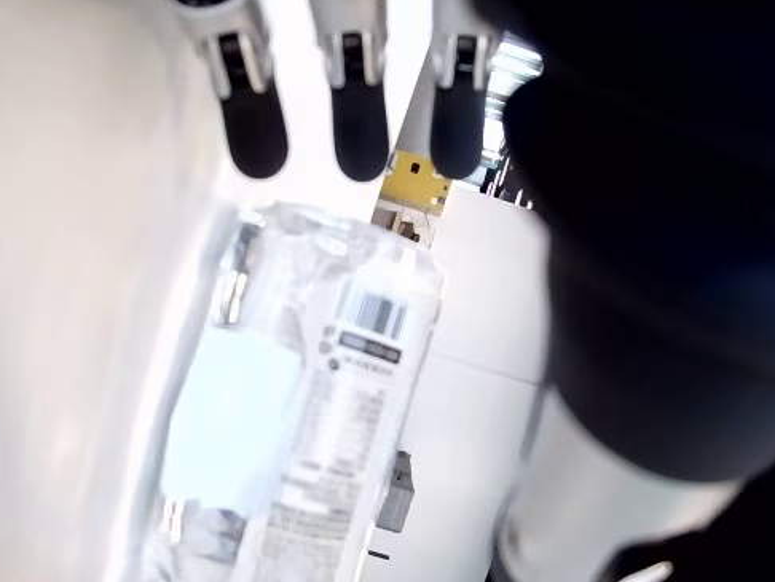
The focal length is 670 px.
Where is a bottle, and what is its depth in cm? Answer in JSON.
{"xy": [294, 401], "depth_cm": 14.6}
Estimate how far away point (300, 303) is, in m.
0.149
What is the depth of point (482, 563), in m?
5.410
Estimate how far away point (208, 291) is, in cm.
15.9
